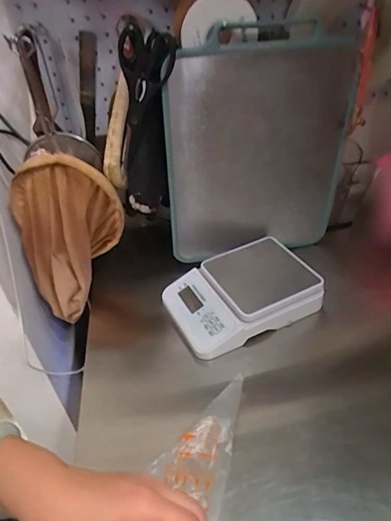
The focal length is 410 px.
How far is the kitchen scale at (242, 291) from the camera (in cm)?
64.5
